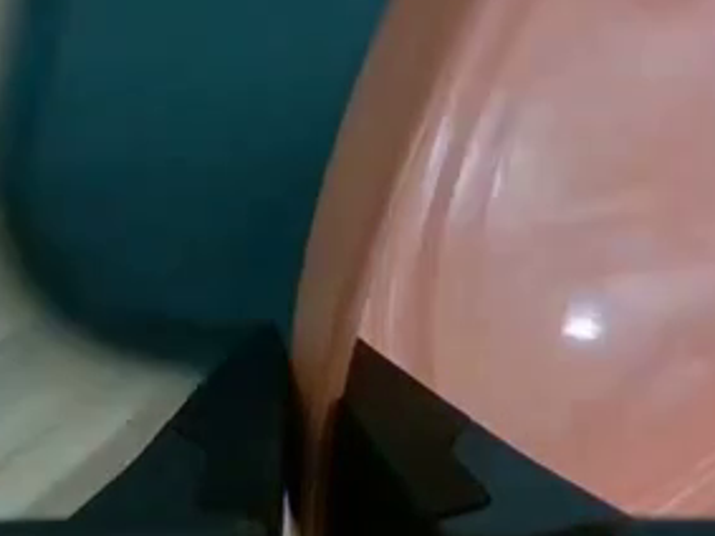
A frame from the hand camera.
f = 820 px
Input: depth from camera for the point at (632, 476)
In inches, please. Answer in JSON.
Output: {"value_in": 7}
Input: camera to the point at (329, 441) distance pls
In inches, please. Answer in JSON.
Output: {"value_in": 3}
Input: Would you say the point at (423, 393) sits under 2 inches away from the camera? Answer in JSON.
Output: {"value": false}
Input: I need the depth offset of the point at (61, 380) relative to the point at (711, 317), please. In inches, please. Answer in JSON.
Output: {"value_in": 4}
Input: Find the distance between the point at (8, 504) and the camera. In inches, please. Answer in JSON.
Output: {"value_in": 10}
Input: Checking: how far is the point at (13, 309) from my camera right now? In inches, please. Answer in JSON.
Output: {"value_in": 10}
